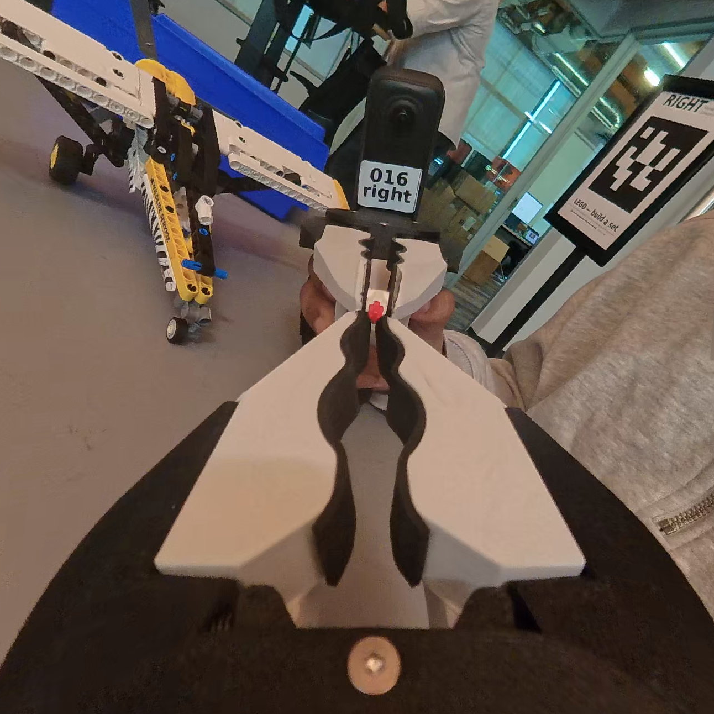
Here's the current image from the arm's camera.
Input: What's the distance from my viewpoint to the spot at pixel (694,66) (mm)? Just the number.
Output: 2524
Input: Depth order question: does the spot at pixel (382,549) come after the spot at pixel (414,401) going away from the camera? (Y/N)
Output: Y.
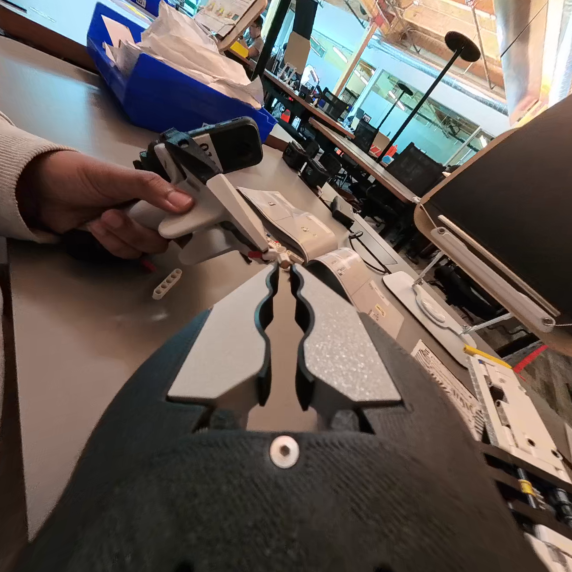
Input: What's the distance from my viewpoint to the spot at pixel (205,281) (mm)? Just the number.
Output: 255
Input: Depth order question: does the spot at pixel (177,99) come after the spot at pixel (389,287) going away from the camera? (Y/N)
Output: N.
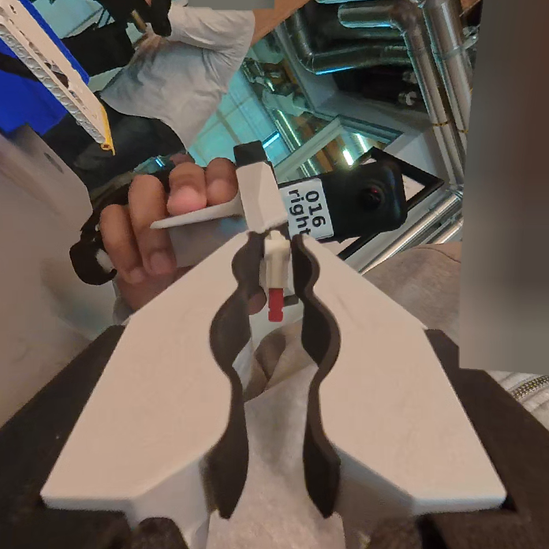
Input: What's the distance from my viewpoint to the spot at pixel (206,344) (mm)? Just the number.
Output: 90
Input: Depth order question: does the spot at pixel (374,277) come after the spot at pixel (59,490) going away from the camera? (Y/N)
Output: Y.
